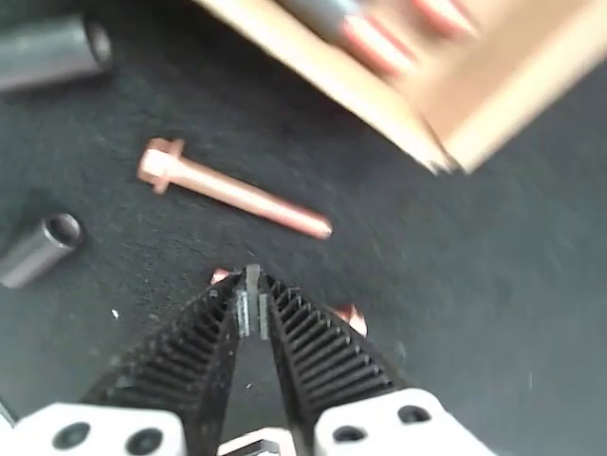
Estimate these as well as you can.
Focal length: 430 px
distance from camera to the spot at pixel (x=394, y=41)?
~12.3 cm
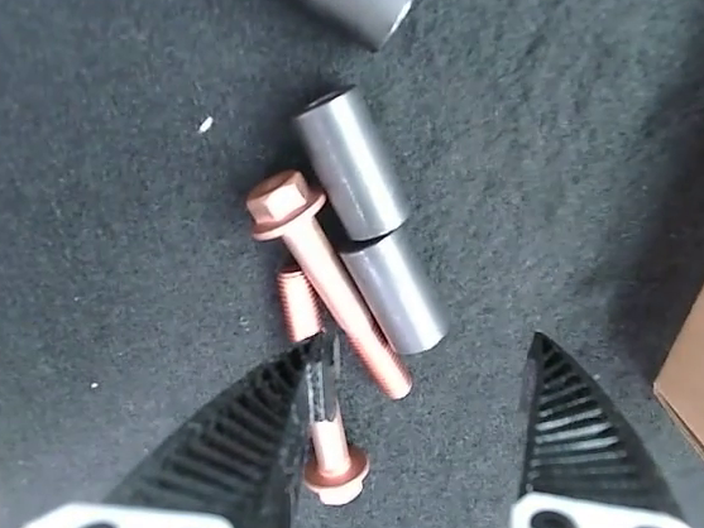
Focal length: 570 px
distance from camera to the spot at pixel (x=374, y=471)?
~19.6 cm
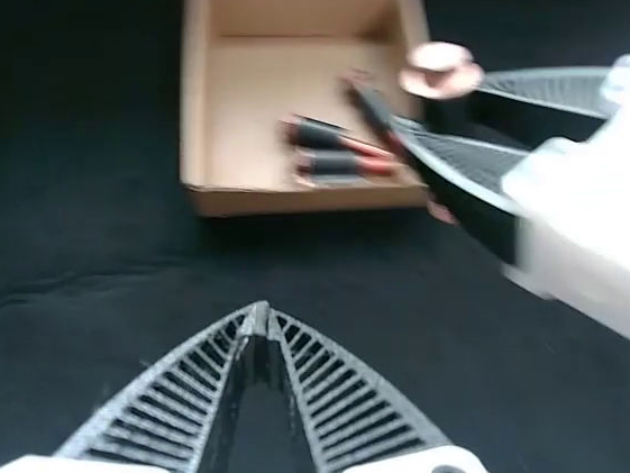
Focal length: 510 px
distance from camera to the spot at pixel (x=353, y=182)?
~29.9 cm
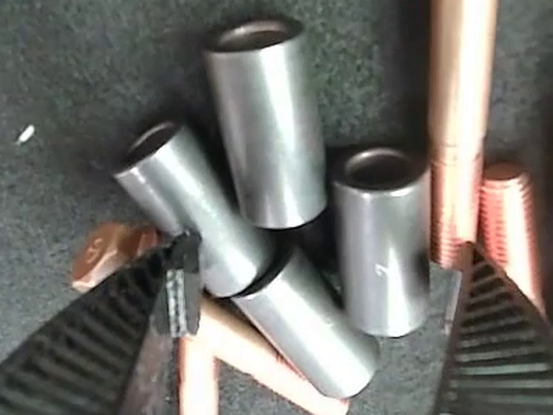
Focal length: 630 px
distance from camera to the spot at pixel (x=247, y=263)?
~12.5 cm
